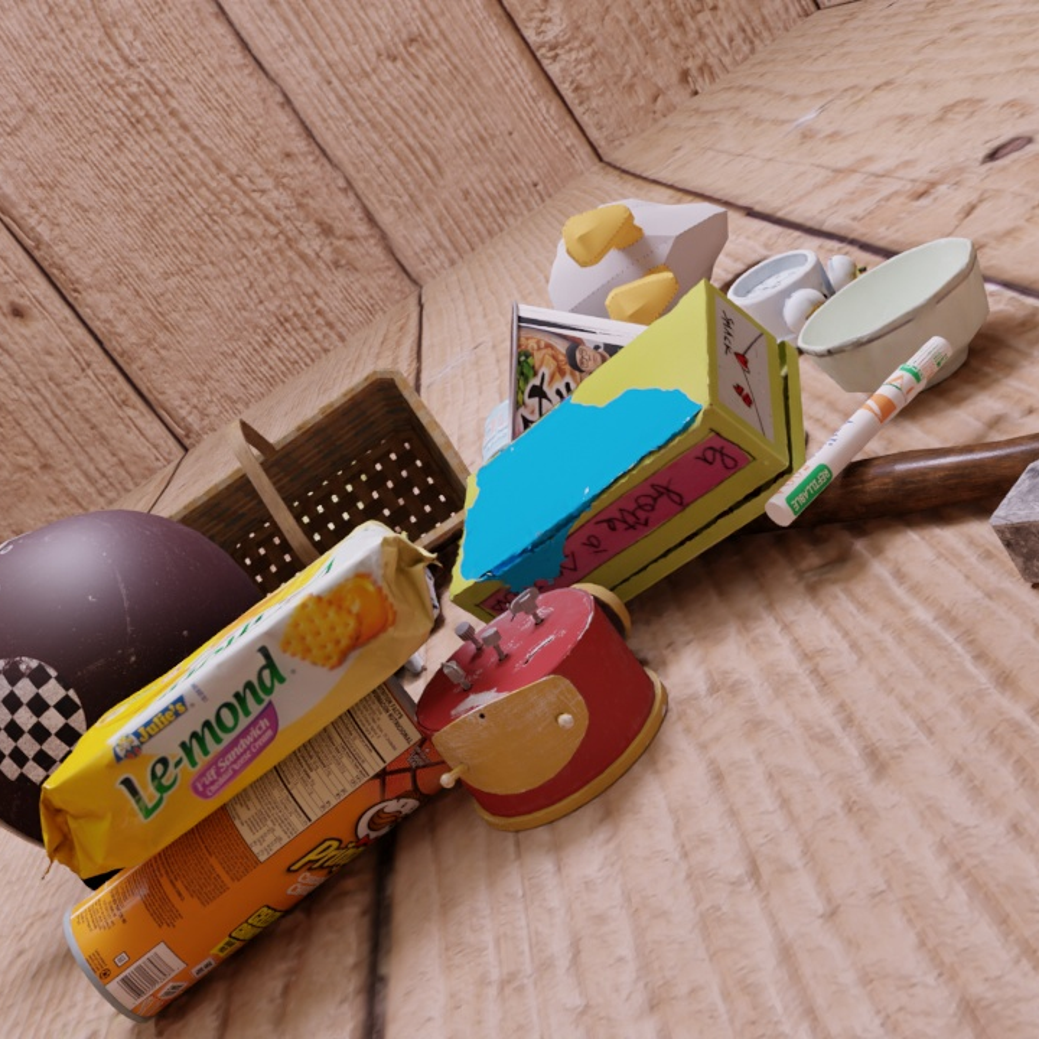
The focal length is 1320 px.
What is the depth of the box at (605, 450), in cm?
77.9
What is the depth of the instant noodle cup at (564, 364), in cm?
99.2
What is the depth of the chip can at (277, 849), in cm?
72.7
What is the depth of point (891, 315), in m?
0.783
